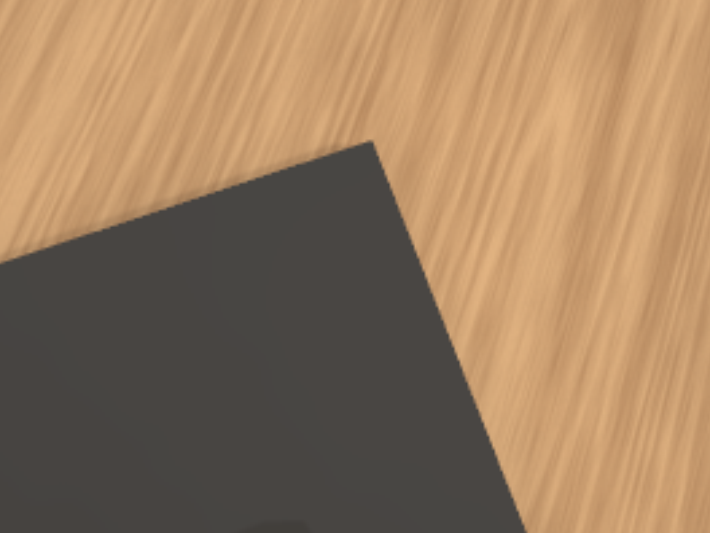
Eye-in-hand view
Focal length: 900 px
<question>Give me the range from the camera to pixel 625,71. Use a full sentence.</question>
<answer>The distance from the camera to pixel 625,71 comes out to 6.5 inches.</answer>
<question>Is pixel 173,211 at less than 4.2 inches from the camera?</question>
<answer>No</answer>
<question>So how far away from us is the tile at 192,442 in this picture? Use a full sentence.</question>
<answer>As far as I can tell, the tile at 192,442 is 5.4 inches from the camera.</answer>
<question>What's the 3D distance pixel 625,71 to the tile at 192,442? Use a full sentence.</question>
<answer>The 3D distance between pixel 625,71 and the tile at 192,442 comes to 4.0 inches.</answer>
